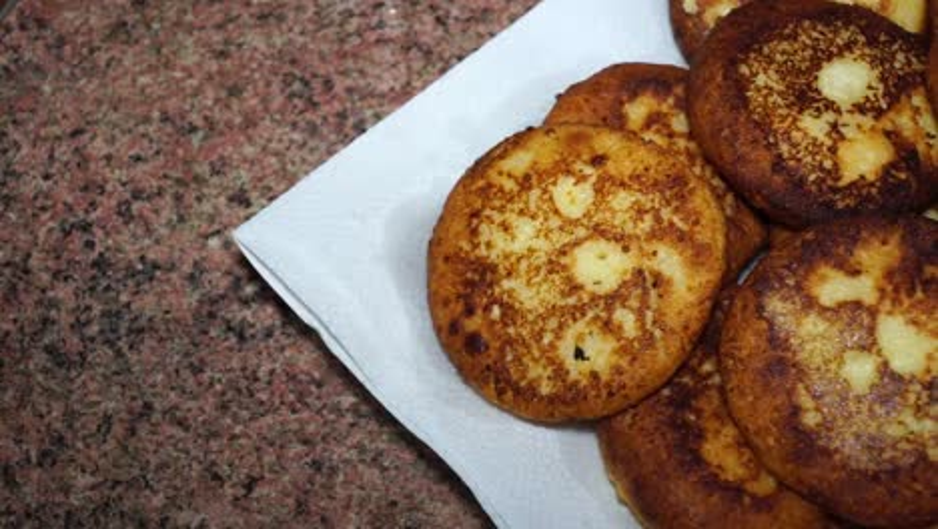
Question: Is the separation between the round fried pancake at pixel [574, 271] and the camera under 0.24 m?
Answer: No.

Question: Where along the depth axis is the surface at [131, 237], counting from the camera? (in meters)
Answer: 0.518 m.

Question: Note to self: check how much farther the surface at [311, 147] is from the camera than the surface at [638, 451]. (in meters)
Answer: 0.097 m.

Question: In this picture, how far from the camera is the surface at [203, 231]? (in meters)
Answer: 0.517 m.

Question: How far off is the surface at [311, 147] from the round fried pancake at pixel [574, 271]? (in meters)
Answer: 0.132 m.

